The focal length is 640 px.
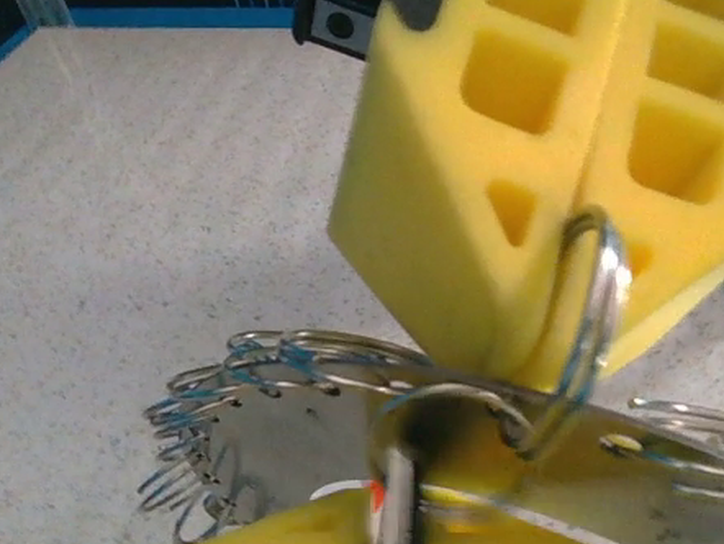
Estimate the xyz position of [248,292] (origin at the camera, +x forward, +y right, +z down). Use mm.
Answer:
(433, -76, 14)

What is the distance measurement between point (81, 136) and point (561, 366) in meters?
0.613

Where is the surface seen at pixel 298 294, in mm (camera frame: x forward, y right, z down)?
(426, -42, 15)

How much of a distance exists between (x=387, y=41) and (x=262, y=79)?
0.591 meters

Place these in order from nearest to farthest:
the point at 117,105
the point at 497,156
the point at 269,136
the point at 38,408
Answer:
the point at 497,156 < the point at 38,408 < the point at 269,136 < the point at 117,105

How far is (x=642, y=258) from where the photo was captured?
6.3 centimetres

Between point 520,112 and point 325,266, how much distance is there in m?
0.373

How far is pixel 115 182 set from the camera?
53.6 cm

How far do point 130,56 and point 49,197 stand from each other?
0.755ft

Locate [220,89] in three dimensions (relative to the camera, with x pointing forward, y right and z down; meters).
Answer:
(0.620, -0.135, -0.175)

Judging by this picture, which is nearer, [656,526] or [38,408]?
[656,526]

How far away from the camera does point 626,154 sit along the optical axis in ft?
0.216

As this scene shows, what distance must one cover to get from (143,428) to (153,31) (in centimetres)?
51.5

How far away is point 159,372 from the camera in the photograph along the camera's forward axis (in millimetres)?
394

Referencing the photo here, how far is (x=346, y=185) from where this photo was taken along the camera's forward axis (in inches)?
3.11

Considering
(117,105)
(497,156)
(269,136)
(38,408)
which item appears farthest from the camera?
(117,105)

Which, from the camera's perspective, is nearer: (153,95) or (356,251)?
(356,251)

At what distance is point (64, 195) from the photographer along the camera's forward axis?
1.742 feet

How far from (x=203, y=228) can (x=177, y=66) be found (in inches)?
10.33

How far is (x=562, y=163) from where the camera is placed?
0.064 m

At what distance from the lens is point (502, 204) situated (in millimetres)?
64

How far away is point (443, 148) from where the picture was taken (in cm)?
6.3

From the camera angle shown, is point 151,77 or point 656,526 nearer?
point 656,526
